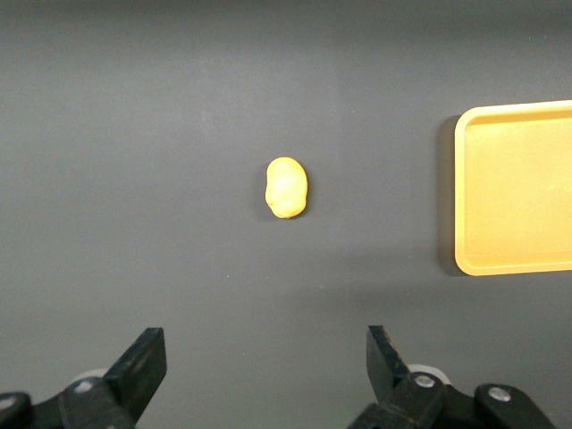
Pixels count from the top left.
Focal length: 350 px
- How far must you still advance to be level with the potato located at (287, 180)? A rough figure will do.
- 0.37 metres
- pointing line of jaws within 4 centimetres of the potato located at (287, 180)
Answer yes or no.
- no
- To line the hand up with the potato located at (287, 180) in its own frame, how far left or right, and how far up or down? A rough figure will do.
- right: 0.01 metres; up: 0.09 metres
